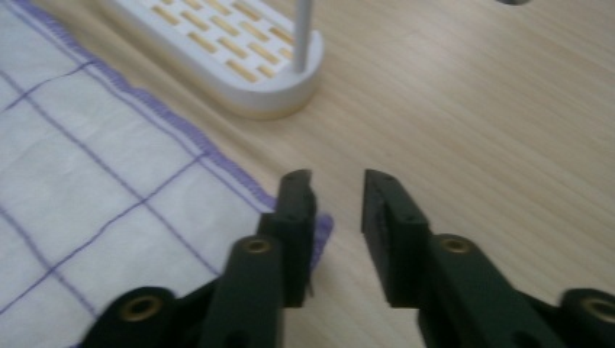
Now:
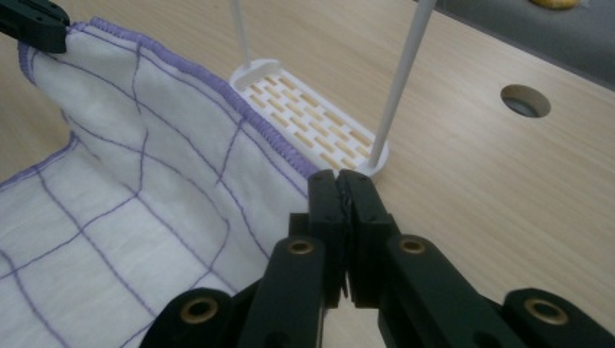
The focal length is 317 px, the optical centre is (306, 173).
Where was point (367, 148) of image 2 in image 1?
[293, 48]
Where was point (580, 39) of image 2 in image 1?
out of view
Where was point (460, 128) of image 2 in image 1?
[422, 21]
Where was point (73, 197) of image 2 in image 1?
out of view
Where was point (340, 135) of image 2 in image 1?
[255, 34]
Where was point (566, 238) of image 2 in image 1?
[554, 153]
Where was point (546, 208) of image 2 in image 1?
[530, 117]
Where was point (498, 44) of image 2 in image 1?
out of view
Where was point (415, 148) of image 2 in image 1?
[363, 50]
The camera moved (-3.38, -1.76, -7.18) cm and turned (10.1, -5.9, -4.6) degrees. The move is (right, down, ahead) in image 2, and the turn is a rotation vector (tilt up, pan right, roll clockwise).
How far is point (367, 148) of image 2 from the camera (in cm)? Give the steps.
Same point in image 1: (293, 48)
Lens distortion: small
Without the rotation = (293, 48) rotated by (-10.1, 5.9, 4.6) degrees = (333, 109)
Shift in y = 109 − 148 = -39 px
Pixels from centre = 109 − 173 = -64 px
Depth = (focal length × move down − pixels from centre × move ahead) / shift = (317 × (-1.76) − (-64) × (-7.18)) / (-39) = (-557.92 − 459.52) / (-39) = -1017.44 / (-39) = 26.1 cm
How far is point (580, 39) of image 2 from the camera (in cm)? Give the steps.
Same point in image 1: out of view, so can't triangulate
Estimated depth ≈ 151.0 cm
